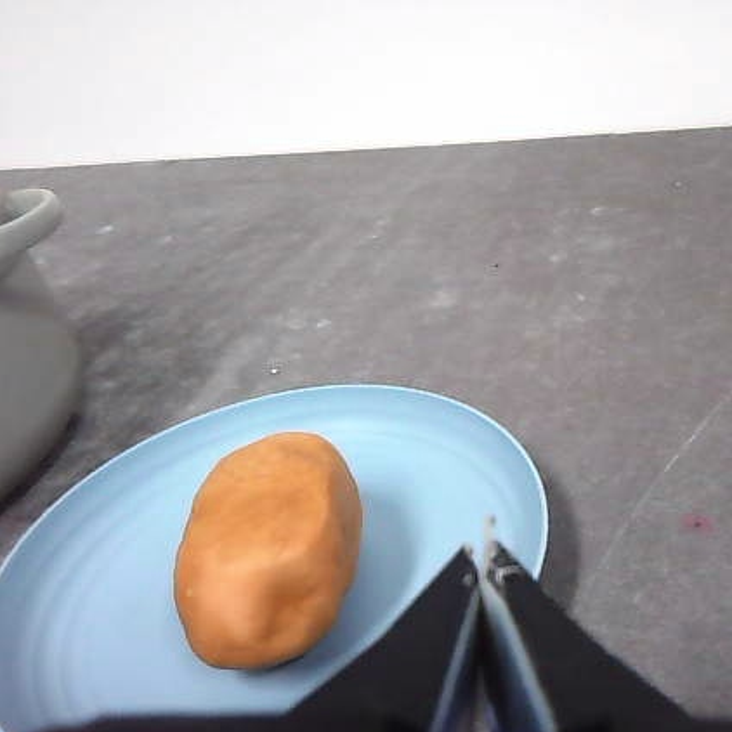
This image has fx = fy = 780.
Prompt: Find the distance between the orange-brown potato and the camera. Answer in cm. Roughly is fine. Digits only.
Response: 23

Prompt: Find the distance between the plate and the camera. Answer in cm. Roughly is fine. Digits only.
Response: 28

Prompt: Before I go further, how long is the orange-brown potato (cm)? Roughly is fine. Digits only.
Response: 8

